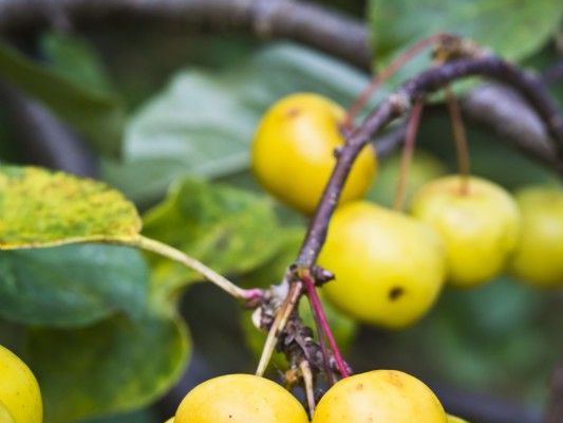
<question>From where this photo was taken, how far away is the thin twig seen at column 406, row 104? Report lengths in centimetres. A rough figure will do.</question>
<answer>32</answer>
